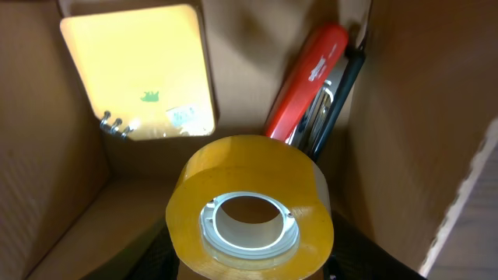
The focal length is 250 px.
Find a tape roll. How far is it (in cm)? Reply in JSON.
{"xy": [246, 166], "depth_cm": 7.0}
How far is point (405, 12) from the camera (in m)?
0.111
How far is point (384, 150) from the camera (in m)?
0.127
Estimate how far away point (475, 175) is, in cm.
7.7
